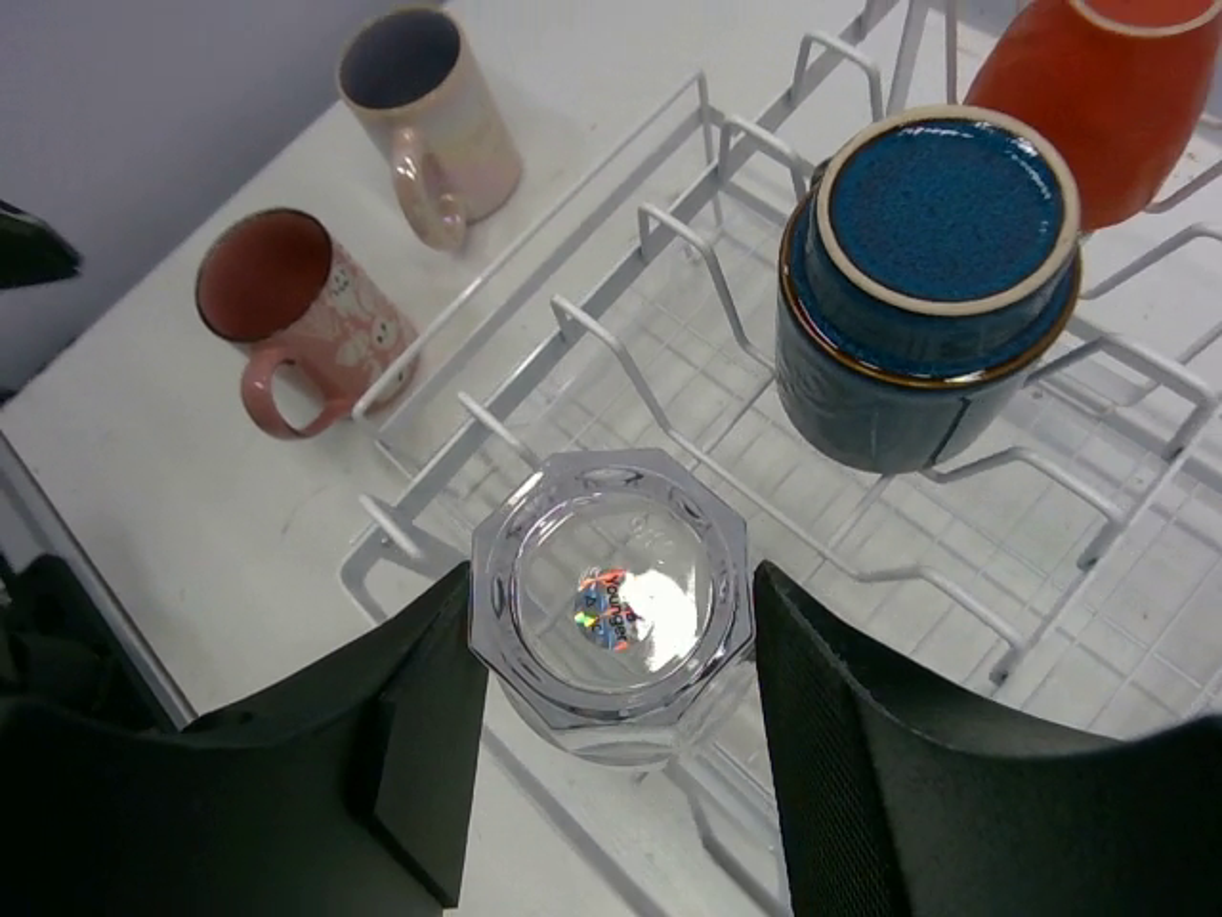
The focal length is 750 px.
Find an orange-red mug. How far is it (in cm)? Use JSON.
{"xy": [281, 291], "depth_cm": 46.0}
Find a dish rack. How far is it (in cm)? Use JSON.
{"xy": [1045, 568], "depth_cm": 40.8}
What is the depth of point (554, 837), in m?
0.409
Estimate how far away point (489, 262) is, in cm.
53.6
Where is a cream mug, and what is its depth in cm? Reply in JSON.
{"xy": [413, 86], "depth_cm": 48.0}
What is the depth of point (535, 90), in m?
0.579
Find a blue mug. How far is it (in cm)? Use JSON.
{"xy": [940, 249], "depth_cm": 14.9}
